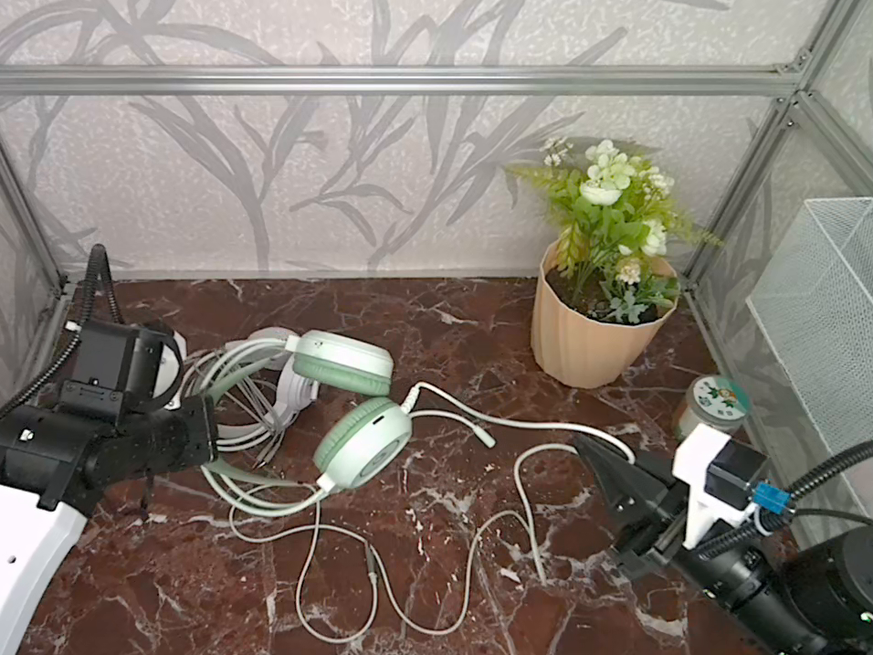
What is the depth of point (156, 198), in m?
1.148
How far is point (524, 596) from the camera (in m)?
0.871
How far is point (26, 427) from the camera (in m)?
0.469
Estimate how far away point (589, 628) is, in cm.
85.0
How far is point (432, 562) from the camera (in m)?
0.901
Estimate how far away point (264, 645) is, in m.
0.831
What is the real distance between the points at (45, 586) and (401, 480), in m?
0.598
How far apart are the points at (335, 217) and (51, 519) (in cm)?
83.0
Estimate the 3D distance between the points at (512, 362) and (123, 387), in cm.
73.7
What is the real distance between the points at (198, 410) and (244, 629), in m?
0.368
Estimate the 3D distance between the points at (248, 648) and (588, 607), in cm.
43.4
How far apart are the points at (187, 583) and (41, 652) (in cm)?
18.8
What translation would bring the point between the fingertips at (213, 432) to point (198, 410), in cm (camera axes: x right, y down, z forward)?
0.7, -3.5, -10.2
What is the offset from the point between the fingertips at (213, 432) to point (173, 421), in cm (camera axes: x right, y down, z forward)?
-1.4, -2.6, -11.3
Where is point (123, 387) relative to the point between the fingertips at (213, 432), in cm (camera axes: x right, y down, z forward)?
-3.2, -6.4, -19.6
